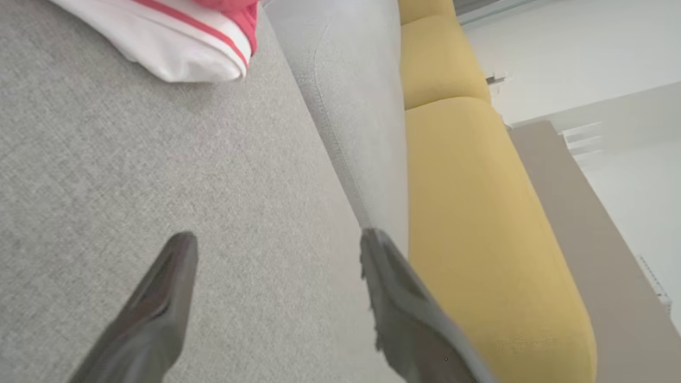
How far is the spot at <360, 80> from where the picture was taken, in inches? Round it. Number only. 32
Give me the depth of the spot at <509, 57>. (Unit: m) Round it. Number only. 2.64
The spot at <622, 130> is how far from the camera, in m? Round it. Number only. 2.01
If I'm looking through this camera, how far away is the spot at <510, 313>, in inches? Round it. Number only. 35
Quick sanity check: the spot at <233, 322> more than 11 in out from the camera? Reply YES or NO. NO.
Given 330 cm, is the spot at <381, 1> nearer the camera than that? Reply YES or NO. YES.
